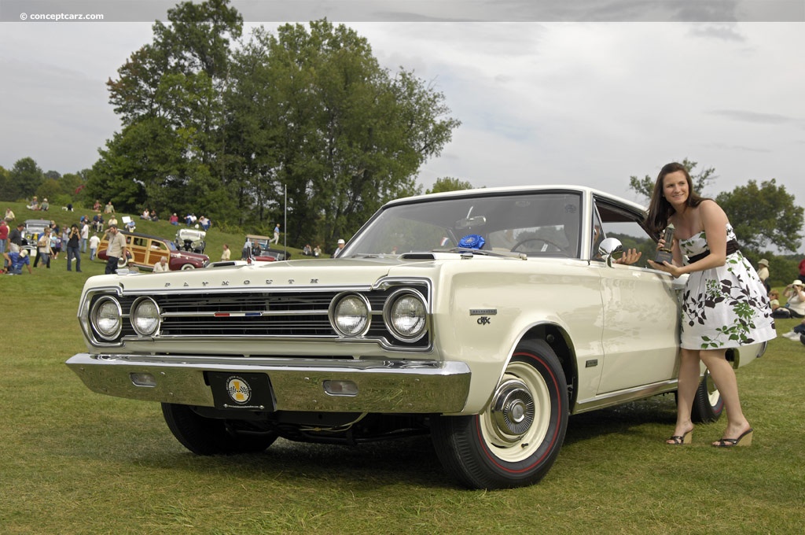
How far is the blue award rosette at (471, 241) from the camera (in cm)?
483.2
